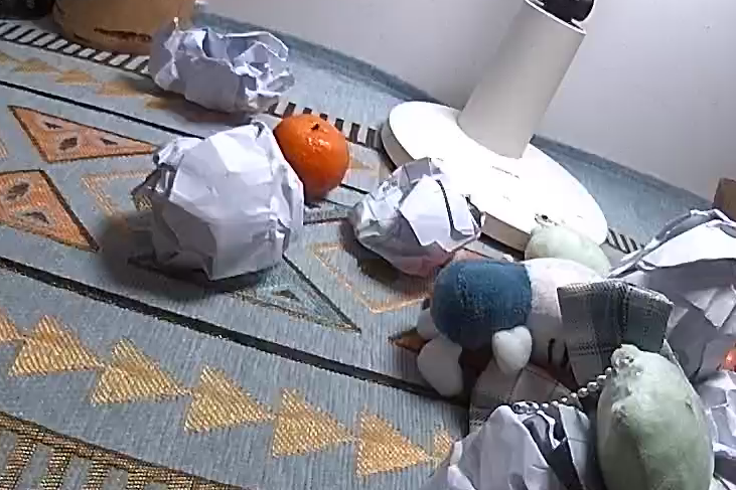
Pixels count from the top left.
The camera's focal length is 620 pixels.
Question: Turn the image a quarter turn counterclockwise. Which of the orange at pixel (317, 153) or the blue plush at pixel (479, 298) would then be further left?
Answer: the orange

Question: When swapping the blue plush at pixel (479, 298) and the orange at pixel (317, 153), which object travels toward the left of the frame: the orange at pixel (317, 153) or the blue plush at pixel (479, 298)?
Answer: the blue plush

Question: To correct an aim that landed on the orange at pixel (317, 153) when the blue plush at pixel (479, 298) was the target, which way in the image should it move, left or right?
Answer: right

